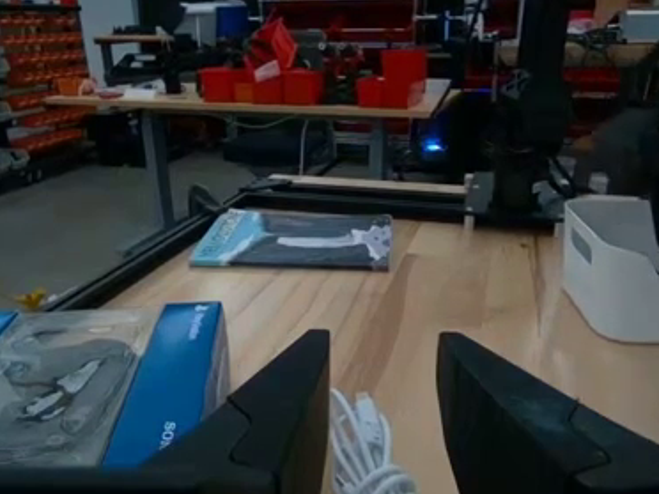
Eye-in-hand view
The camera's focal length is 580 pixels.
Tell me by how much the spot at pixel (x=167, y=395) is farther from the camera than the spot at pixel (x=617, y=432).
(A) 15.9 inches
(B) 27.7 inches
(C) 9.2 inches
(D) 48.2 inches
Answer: C
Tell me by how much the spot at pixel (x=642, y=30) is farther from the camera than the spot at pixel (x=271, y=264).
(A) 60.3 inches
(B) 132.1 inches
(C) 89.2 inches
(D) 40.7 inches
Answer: A
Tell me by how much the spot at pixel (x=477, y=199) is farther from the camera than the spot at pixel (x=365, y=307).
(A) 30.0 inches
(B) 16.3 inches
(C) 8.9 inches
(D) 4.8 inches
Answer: C
